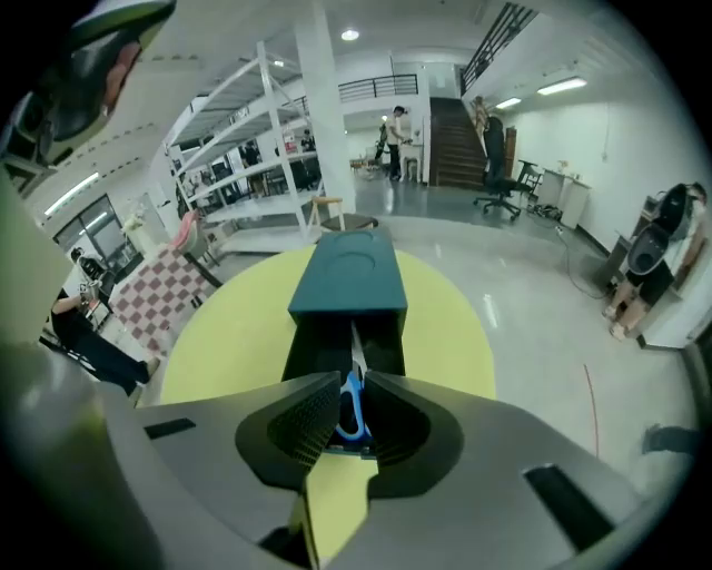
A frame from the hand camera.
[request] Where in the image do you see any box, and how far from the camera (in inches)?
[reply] (352, 272), 9.3 inches
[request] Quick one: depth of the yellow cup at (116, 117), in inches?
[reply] No yellow cup in view, so I can't say.
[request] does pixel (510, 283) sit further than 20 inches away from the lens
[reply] yep
